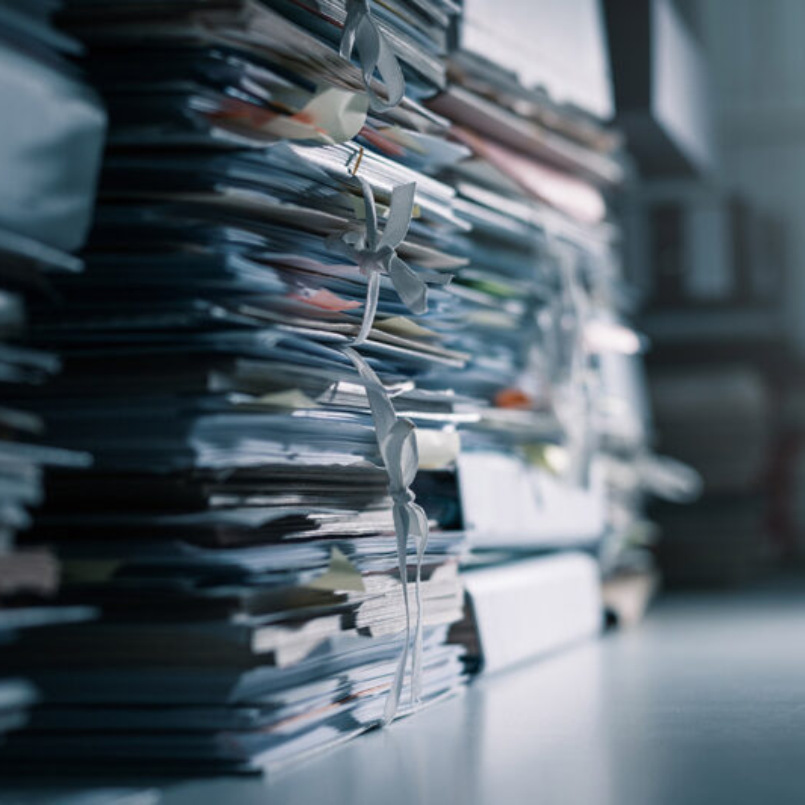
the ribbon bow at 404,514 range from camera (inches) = 54.2
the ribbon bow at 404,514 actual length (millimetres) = 210
